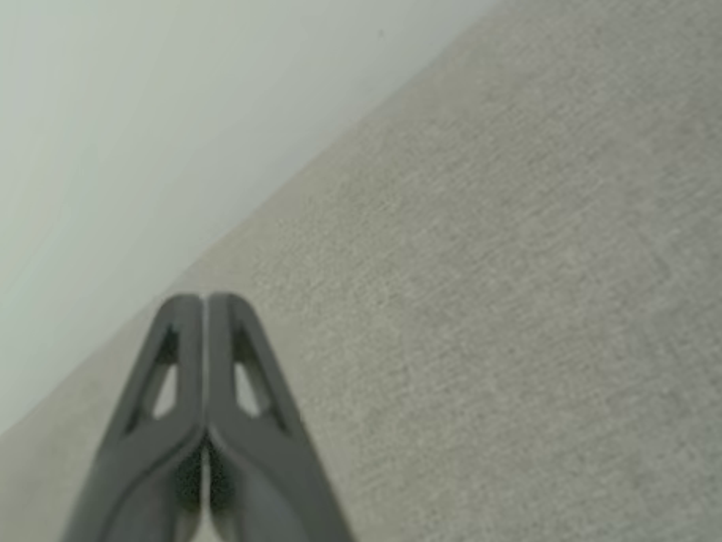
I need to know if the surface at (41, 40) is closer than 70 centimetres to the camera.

yes

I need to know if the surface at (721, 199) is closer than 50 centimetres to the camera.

yes

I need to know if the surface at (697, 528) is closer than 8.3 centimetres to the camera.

no

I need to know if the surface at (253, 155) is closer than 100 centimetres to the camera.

yes

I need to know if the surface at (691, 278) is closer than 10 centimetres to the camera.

no

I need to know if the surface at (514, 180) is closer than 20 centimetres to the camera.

no

